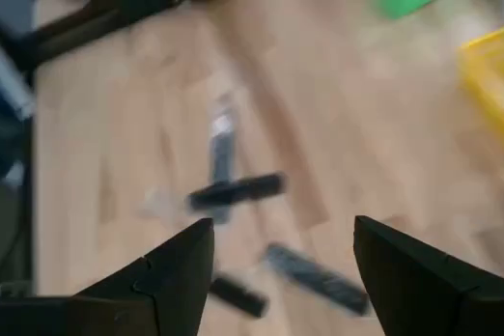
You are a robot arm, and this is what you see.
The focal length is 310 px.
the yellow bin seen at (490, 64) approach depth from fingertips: 29.7 cm
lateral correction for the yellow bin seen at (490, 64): right
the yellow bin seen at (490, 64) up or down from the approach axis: up
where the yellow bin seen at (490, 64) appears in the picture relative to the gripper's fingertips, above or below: above
